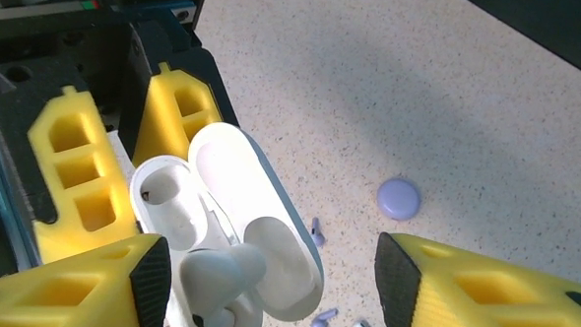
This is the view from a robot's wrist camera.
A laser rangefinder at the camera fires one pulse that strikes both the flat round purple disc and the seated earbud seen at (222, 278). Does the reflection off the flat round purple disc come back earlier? No.
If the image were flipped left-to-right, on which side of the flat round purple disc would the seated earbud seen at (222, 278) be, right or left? Right.
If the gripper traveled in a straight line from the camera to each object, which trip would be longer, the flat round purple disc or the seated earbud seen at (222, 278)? The flat round purple disc.
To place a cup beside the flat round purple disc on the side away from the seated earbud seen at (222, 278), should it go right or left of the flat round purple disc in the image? Right.
